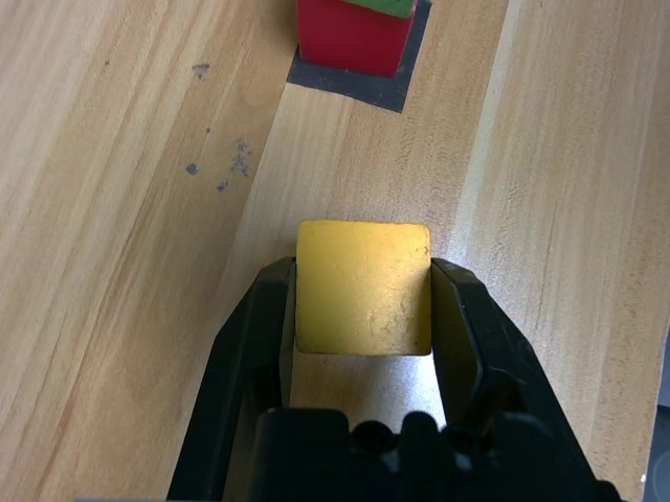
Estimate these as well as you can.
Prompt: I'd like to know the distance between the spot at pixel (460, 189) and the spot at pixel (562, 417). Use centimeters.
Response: I get 10.5 cm.

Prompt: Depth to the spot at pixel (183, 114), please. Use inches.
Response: That's 6.5 in.

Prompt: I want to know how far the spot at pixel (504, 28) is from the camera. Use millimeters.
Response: Somewhere near 172 mm.

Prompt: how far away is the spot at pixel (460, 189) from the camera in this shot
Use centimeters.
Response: 16.1 cm from the camera.

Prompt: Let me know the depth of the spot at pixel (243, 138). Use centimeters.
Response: Roughly 16.5 cm from the viewpoint.

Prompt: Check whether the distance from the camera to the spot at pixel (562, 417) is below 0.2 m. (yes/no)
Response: Yes

